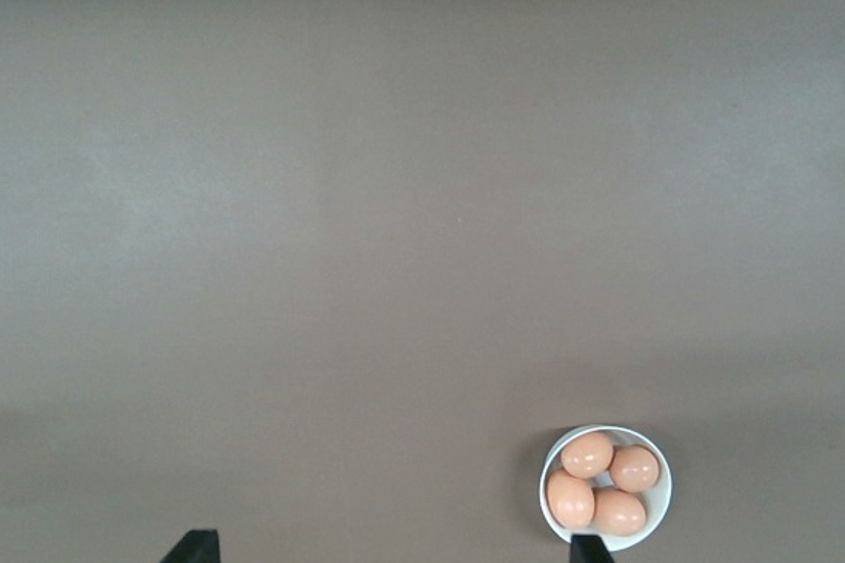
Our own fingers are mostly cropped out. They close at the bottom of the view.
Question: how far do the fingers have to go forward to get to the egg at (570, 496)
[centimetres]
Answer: Roughly 35.0 cm.

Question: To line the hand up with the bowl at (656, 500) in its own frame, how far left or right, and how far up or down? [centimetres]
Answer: Right by 20.8 cm, then down by 13.4 cm.

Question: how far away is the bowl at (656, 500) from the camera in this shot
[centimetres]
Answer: Roughly 52.9 cm.

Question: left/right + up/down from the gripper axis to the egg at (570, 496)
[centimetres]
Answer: Right by 13.0 cm, then down by 12.9 cm.

